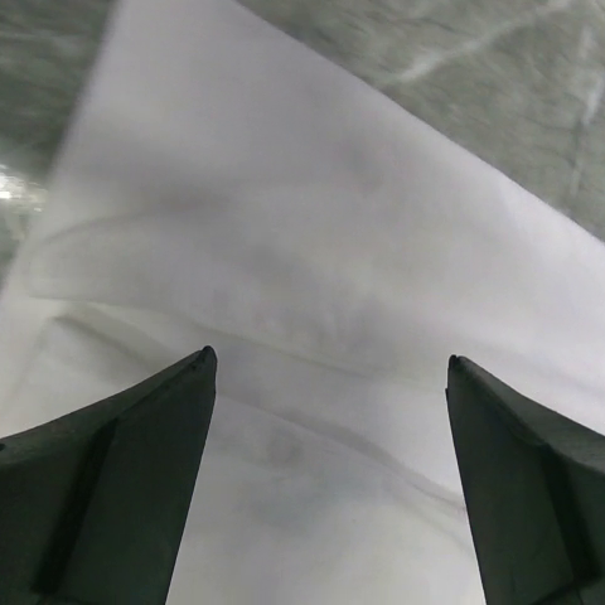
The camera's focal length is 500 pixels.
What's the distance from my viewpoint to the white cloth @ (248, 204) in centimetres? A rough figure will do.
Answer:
about 19 cm
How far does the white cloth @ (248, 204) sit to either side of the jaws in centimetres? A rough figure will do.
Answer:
left 3 cm
